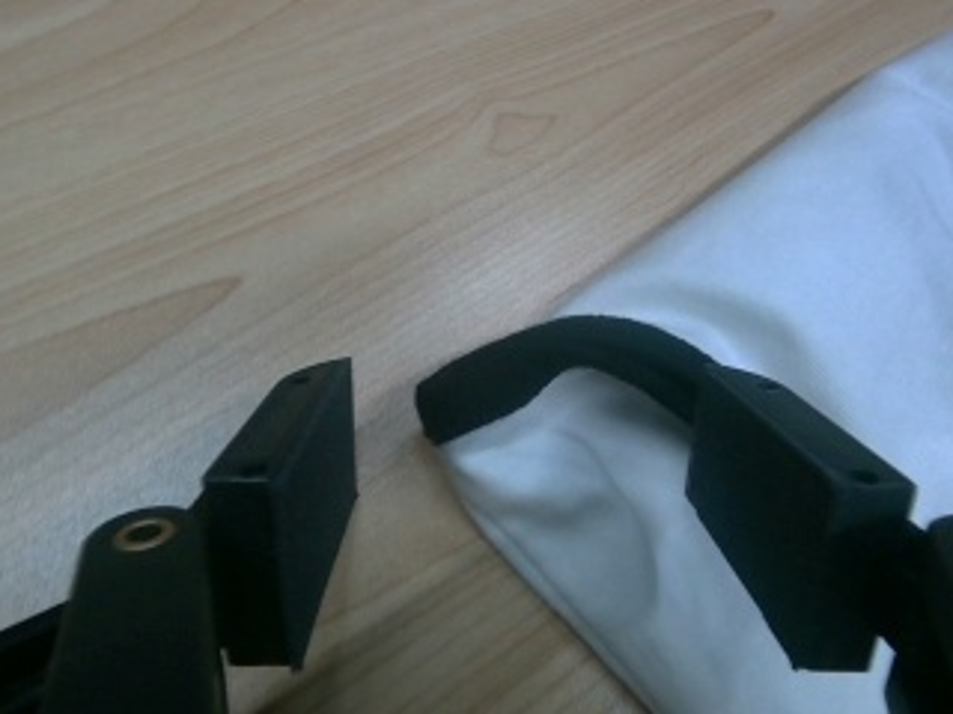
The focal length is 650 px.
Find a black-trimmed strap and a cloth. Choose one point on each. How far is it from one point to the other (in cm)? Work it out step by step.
Black-trimmed strap: at (486, 385), depth ≈ 9.0 cm
Cloth: at (841, 278), depth ≈ 11.5 cm
Gap in the image plane ≈ 6.7 cm
Depth gap = 11.5 - 9.0 = 2.5 cm
Total distance = sqrt(gap in the image plane^2 + depth gap^2) = sqrt(6.7^2 + 2.5^2) = 7.2 cm
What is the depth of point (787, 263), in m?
0.110
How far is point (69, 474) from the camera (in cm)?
10.0
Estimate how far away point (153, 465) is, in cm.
10.3
